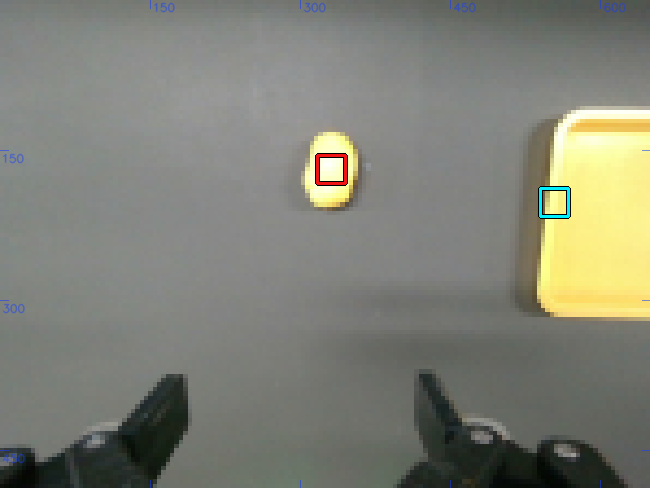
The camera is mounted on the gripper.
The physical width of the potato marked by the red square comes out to 2.5 inches.
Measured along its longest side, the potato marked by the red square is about 3.7 inches.
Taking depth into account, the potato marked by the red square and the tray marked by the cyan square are 11.3 inches apart.
